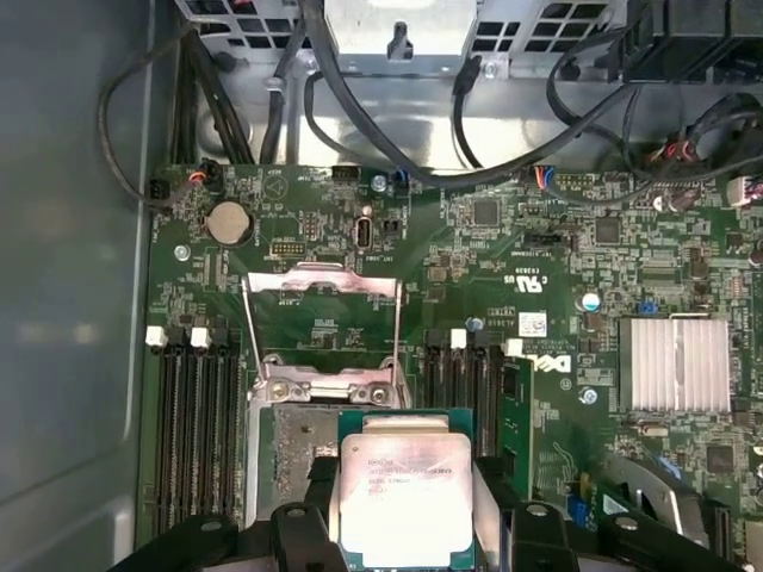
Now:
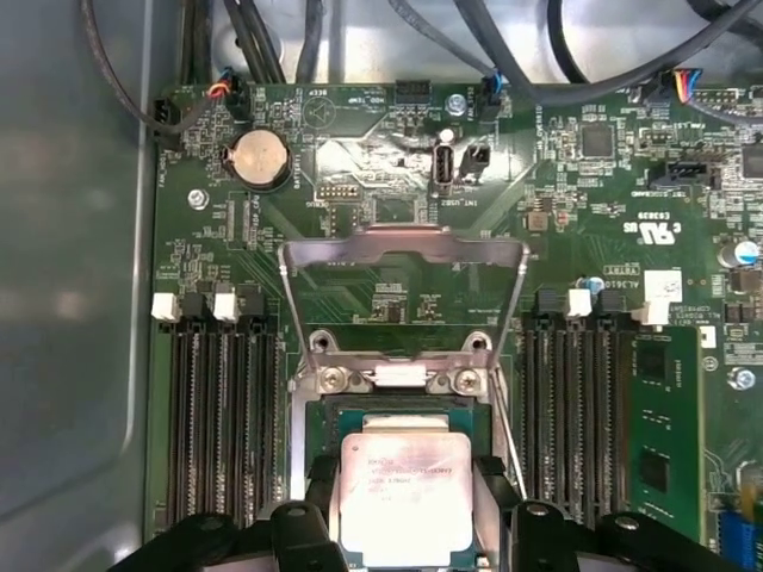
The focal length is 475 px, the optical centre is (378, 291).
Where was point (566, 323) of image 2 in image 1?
[452, 353]
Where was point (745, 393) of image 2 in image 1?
[590, 407]
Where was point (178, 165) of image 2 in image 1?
[167, 225]
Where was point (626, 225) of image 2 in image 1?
[506, 277]
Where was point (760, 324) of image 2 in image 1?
[604, 354]
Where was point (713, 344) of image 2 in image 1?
[568, 370]
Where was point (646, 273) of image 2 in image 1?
[520, 314]
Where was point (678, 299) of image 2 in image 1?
[544, 335]
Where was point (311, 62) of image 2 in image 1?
[273, 144]
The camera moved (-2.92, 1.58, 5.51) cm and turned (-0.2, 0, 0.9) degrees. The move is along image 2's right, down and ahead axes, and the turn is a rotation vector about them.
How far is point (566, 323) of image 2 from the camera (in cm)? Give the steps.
Same point in image 1: (452, 353)
Lens distortion: small
Without the rotation = (452, 353) rotated by (0.2, 0, -0.9) degrees = (453, 350)
Shift in x = 453 - 566 = -113 px
Pixels from centre = 453 - 378 = 75 px
Depth = (focal length * move right - pixels from centre * move ahead) / shift = (475 * (-2.92) - 75 * 5.51) / (-113) = (-1387 - 413.25) / (-113) = -1800.25 / (-113) = 15.9 cm
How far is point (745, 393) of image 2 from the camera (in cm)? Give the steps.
Same point in image 1: (590, 407)
Lens distortion: small
Without the rotation = (590, 407) rotated by (0.2, 0, -0.9) degrees = (592, 402)
Shift in x = 592 - 745 = -153 px
Pixels from centre = 592 - 378 = 214 px
Depth = (focal length * move right - pixels from centre * move ahead) / shift = (475 * (-2.92) - 214 * 5.51) / (-153) = (-1387 - 1179.14) / (-153) = -2566.14 / (-153) = 16.8 cm
